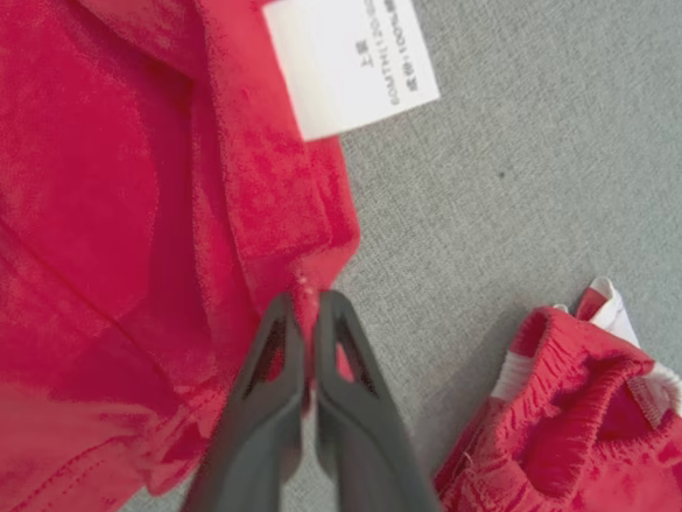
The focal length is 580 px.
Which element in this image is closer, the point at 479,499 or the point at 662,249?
the point at 479,499

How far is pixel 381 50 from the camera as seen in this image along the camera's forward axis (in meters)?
0.112

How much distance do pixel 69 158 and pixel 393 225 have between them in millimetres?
106

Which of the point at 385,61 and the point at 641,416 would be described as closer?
the point at 385,61

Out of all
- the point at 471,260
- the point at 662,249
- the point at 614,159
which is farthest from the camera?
the point at 662,249

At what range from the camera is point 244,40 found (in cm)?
10.5

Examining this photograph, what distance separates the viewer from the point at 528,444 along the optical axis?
0.221 metres

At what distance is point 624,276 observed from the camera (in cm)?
28.0

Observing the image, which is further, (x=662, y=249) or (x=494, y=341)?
(x=662, y=249)

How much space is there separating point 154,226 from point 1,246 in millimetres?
38

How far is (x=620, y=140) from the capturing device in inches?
10.41

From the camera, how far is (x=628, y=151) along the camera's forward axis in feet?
0.882

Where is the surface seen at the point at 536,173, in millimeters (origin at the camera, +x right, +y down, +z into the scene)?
(76, -33, 235)

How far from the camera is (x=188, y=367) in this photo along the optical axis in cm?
16.0

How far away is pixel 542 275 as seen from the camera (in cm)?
24.6

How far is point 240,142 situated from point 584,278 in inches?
7.86

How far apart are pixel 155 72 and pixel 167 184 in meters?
0.029

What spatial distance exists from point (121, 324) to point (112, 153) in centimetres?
4.6

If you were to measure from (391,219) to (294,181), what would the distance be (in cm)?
8.9

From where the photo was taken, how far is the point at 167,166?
0.498ft

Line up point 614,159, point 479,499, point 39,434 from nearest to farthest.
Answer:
point 39,434 < point 479,499 < point 614,159

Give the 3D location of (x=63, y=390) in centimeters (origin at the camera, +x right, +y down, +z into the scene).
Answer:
(-7.2, 3.5, 14.2)

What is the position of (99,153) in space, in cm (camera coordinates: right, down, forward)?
(-6.2, -2.7, 14.3)
